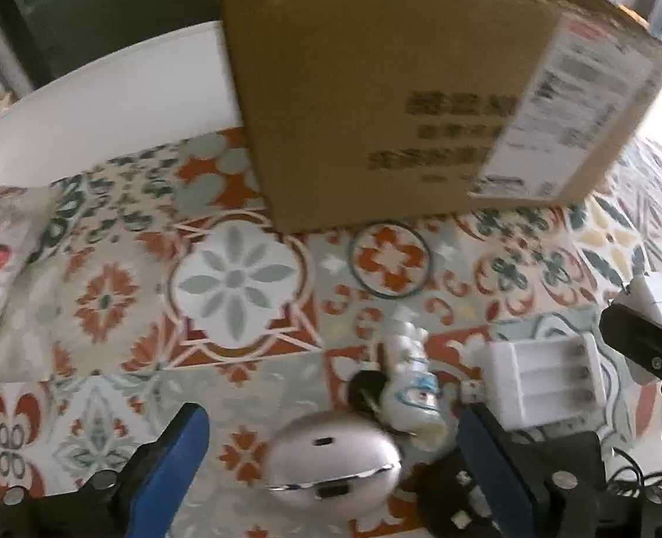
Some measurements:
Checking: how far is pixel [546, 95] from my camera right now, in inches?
5.1
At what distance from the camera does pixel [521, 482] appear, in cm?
6.2
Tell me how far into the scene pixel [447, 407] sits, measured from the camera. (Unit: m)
0.168
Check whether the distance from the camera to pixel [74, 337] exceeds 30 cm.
nope
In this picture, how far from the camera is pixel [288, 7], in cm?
9.3
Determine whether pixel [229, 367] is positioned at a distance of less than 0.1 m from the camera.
nope
